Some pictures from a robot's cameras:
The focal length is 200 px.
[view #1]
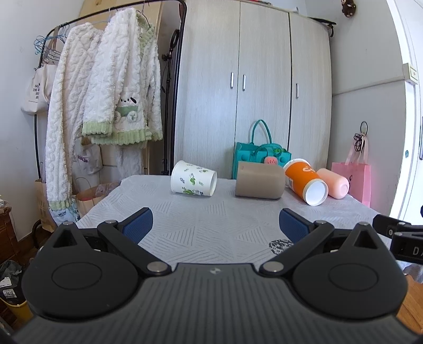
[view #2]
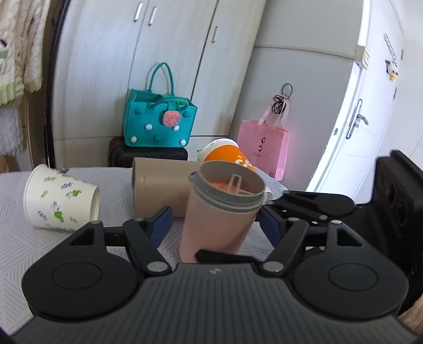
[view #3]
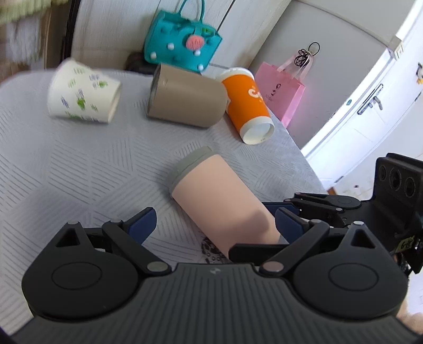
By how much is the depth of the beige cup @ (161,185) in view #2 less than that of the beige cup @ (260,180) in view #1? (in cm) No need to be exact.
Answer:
18 cm
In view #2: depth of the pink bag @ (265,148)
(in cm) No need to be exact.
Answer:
97 cm
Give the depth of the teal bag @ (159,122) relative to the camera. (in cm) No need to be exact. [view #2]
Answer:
75 cm
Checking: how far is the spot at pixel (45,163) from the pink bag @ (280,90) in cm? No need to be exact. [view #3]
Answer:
99 cm
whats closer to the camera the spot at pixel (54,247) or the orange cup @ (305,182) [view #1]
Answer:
the spot at pixel (54,247)
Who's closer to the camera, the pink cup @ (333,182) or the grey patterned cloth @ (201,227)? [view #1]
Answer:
the grey patterned cloth
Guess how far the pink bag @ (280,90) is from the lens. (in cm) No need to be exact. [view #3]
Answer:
91 cm
